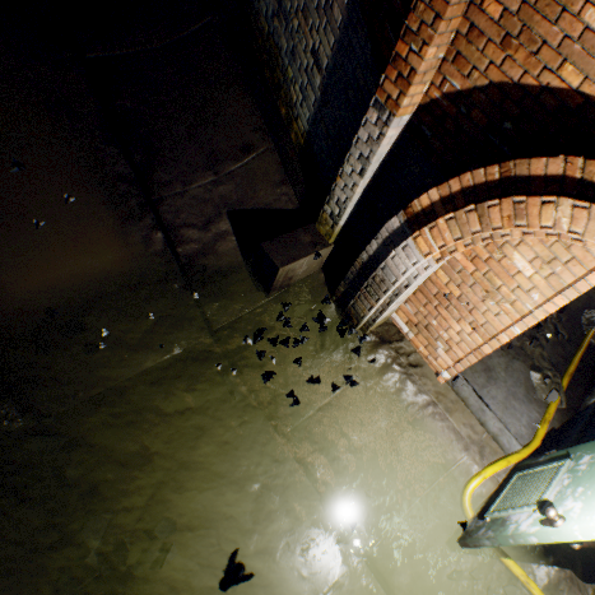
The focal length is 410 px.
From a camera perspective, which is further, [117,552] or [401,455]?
[401,455]

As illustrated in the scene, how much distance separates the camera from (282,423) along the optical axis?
3946 mm

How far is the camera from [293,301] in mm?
4537

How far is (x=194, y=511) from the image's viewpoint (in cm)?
351

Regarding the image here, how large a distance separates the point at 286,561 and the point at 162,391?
1.82m

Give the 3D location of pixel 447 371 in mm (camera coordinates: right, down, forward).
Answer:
(1571, 764, 4098)

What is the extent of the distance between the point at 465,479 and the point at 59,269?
13.8 ft

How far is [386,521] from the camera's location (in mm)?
3708

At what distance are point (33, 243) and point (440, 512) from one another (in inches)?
172

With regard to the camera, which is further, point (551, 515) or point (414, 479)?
point (414, 479)

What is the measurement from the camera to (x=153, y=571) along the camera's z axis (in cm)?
324

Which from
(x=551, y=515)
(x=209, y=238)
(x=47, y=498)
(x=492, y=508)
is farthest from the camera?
(x=209, y=238)

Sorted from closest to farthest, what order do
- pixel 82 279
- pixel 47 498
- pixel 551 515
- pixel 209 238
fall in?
pixel 551 515, pixel 47 498, pixel 82 279, pixel 209 238

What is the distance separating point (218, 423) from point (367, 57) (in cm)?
344

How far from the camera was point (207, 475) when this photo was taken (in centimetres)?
367

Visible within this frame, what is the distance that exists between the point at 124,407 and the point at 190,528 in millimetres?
1168

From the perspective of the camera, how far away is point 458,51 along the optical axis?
2.59 metres

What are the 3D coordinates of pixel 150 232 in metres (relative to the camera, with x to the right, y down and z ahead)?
(-1.42, -0.64, 4.18)

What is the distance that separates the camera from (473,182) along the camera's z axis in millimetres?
2640

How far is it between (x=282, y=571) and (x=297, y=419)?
4.00 ft

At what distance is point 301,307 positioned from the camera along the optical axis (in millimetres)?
4510

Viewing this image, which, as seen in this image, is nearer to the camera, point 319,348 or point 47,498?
point 47,498

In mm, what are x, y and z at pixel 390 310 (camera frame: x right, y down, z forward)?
(959, 127, 4065)
